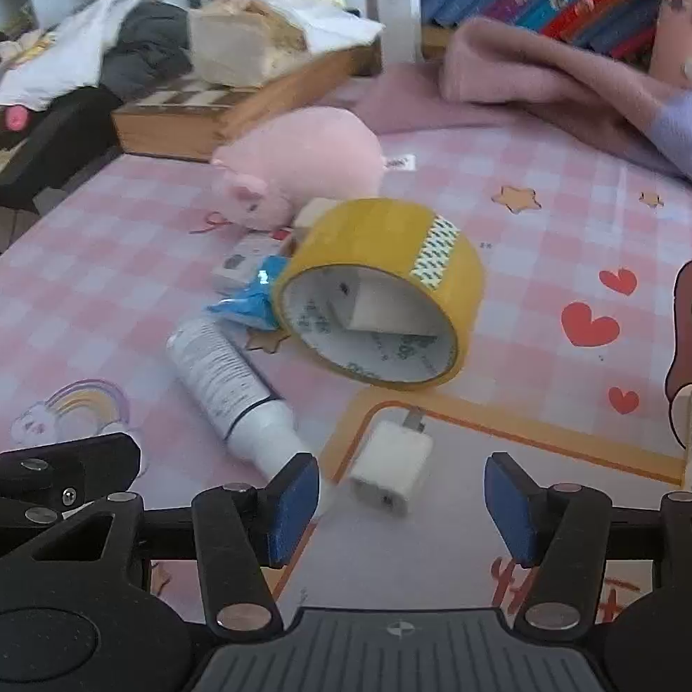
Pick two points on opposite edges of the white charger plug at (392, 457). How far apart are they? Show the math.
True size ≈ 2.9 cm
Edge pixels: (361, 441), (426, 474)
Apparent size = √((426 - 361)² + (474 - 441)²) = 73 px
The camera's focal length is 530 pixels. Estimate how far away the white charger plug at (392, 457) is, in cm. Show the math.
Distance from the camera = focal length × true size / apparent size = 530 × 2.9 / 73 = 21.1 cm
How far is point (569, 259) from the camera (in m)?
0.320
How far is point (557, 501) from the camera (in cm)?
9.1
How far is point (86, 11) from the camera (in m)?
0.512
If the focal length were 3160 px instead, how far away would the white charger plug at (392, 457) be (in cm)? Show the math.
Distance from the camera = focal length × true size / apparent size = 3160 × 2.9 / 73 = 125.5 cm
